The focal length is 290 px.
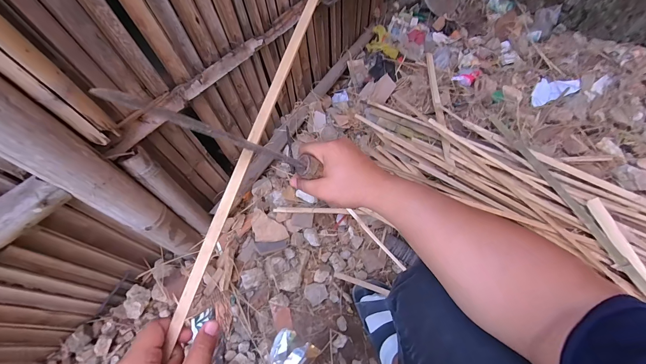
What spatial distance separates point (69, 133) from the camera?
0.411m

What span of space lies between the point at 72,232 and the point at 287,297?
464 mm

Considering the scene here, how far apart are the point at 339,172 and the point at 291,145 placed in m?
0.540

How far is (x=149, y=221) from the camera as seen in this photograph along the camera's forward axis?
575 millimetres

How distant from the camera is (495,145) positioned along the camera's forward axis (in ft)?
2.737

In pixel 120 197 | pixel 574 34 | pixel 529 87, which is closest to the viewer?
pixel 120 197

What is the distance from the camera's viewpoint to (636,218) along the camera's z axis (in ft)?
2.340

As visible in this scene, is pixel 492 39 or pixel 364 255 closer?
pixel 364 255

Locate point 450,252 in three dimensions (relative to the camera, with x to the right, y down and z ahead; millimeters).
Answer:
(133, 74, 298)

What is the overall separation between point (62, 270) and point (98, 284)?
0.096 m

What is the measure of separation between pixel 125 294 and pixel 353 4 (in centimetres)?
112.0

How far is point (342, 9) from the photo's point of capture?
0.960m

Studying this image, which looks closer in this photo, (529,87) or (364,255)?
(364,255)

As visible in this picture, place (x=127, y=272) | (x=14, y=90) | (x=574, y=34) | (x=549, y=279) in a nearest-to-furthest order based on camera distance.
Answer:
1. (x=549, y=279)
2. (x=14, y=90)
3. (x=127, y=272)
4. (x=574, y=34)

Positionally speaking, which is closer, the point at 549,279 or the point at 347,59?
the point at 549,279

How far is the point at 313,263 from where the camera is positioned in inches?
30.02

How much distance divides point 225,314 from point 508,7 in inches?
58.60

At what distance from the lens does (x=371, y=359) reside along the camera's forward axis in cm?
66.5

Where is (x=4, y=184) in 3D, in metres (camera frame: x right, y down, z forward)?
(-0.472, 0.003, 0.423)

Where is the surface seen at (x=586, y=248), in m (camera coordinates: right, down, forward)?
(0.629, 0.158, 0.682)

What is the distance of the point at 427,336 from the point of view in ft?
1.151

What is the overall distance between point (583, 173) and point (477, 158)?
0.295 metres

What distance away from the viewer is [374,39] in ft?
3.736
